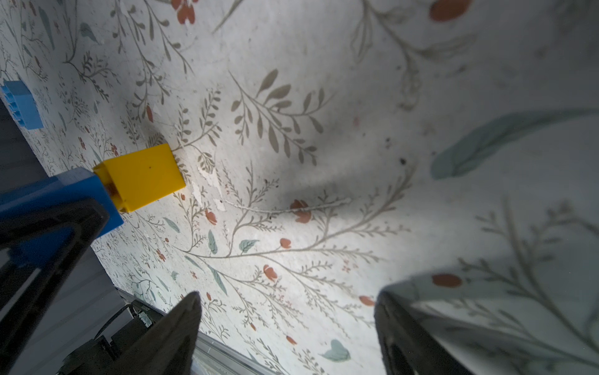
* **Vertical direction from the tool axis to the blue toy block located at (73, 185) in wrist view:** up
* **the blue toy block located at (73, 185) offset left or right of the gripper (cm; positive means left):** +11.4
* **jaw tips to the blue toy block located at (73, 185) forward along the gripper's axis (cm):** 3.4
